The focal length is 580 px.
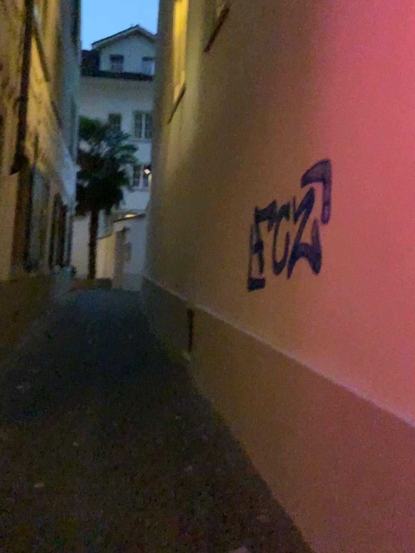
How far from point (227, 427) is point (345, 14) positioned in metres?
2.89

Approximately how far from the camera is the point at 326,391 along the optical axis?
2556mm

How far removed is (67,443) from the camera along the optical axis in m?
3.98

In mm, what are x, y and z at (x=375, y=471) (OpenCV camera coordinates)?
(595, 686, 2082)

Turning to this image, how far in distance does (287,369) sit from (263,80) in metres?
1.97

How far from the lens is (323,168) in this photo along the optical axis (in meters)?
2.78

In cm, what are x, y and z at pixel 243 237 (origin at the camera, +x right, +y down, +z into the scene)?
(26, -28, 420)

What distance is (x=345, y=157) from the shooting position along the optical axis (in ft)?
8.36

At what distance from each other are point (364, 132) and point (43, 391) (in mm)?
3705

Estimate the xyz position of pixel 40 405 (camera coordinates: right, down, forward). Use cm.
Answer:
(-135, 104, 473)

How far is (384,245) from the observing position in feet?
7.10

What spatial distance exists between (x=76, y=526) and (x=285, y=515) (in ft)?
3.37

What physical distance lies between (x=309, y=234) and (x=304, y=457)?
3.54 ft

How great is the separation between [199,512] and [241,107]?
2.89 metres

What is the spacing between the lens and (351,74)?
2.51 meters

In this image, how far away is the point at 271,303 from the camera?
11.5 ft

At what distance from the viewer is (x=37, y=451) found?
3.80m

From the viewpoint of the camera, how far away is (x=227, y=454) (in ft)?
12.5
